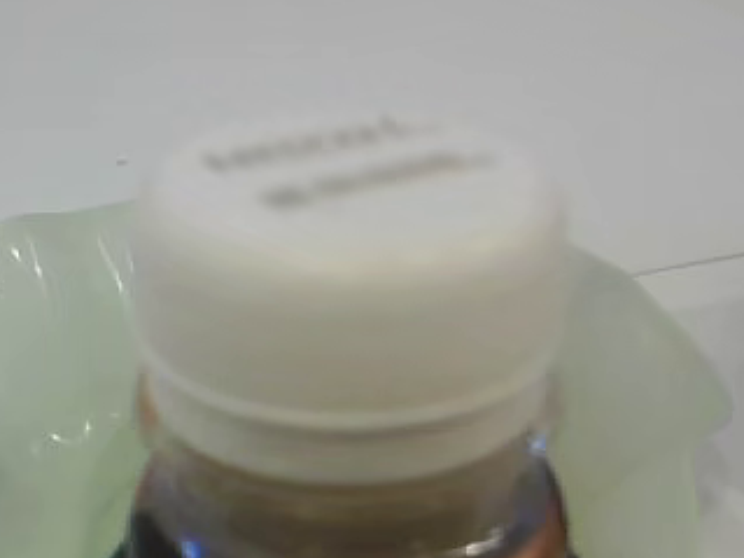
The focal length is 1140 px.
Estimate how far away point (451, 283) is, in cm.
7.5
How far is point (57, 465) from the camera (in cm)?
32.0
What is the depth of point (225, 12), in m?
0.713
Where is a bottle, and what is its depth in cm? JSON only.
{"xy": [346, 547], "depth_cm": 8.3}
